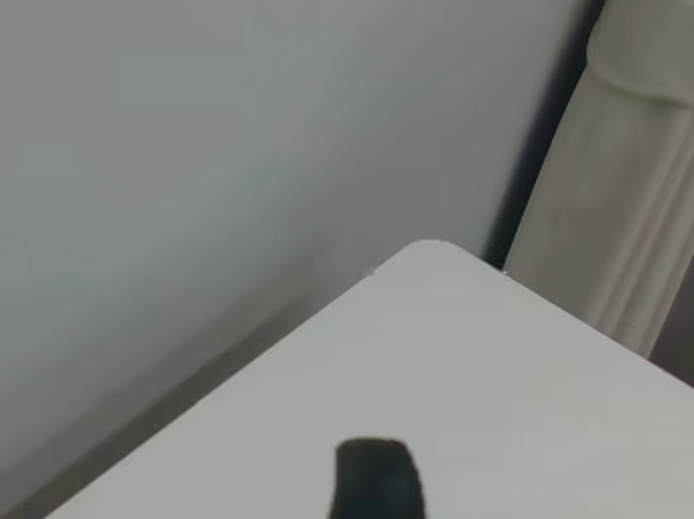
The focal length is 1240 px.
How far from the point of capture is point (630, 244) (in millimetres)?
1215

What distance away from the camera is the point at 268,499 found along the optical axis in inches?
26.48

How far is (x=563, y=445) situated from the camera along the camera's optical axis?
747 millimetres

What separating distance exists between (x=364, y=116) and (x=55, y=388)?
0.297 meters

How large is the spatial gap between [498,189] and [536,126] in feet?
0.228

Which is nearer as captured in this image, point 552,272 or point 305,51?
point 305,51

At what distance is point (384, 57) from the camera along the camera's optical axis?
848mm

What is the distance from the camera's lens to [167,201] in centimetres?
70.4

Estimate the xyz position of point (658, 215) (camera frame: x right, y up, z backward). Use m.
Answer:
(0.294, 0.042, -1.208)

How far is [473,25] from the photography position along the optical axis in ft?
3.108

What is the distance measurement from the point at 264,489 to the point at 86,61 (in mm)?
253

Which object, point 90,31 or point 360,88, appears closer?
point 90,31

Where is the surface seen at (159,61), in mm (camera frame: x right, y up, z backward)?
(-95, 101, -626)

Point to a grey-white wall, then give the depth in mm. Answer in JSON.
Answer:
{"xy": [43, 100], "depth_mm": 563}

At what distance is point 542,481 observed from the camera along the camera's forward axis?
0.721 m

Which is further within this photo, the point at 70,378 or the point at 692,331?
the point at 692,331

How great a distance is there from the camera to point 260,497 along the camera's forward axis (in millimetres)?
672

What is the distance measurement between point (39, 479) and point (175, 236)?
0.560ft
